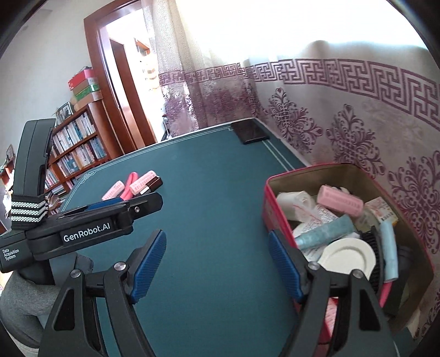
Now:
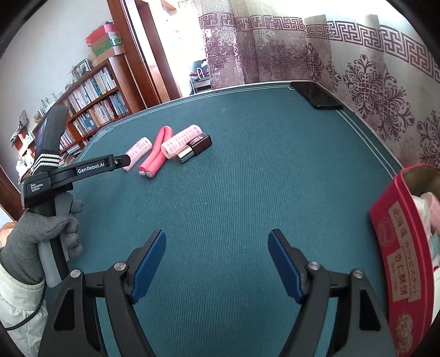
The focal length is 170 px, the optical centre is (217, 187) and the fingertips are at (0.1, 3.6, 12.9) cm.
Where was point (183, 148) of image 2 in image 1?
[143, 187]
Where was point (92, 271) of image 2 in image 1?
[92, 271]
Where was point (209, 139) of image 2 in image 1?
[160, 180]
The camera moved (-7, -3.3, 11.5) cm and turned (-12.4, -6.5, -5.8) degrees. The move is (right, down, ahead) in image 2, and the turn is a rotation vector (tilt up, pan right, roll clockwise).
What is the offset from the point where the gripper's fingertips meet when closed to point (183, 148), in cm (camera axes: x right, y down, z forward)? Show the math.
Match in image 1: (143, 187)
Lens distortion: too large to triangulate
Depth ≈ 25.3 cm
Right of the camera ≈ -5.3 cm
Down from the camera ≈ -6.0 cm
From the fingertips = (right, down, depth) - fingertips = (-5.3, -6.0, 25.3) - (0.1, 3.6, 12.9) = (-5.4, -9.6, 12.4) cm
Is that point where the fingertips would close? no
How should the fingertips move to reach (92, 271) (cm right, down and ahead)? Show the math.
Match in image 1: (92, 271)
Lens distortion: too large to triangulate
Depth ≈ 16.2 cm
Right of the camera ≈ -17.0 cm
Down from the camera ≈ 11.4 cm
From the fingertips = (right, down, depth) - fingertips = (-17.0, 11.4, 16.2) - (0.1, 3.6, 12.9) = (-17.1, 7.8, 3.3) cm
Is that point where the fingertips would close? no
